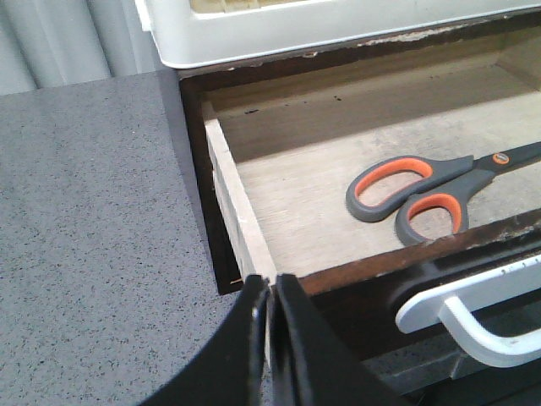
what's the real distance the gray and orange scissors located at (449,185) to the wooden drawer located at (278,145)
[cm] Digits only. 13.1
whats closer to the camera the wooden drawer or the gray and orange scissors gray and orange scissors
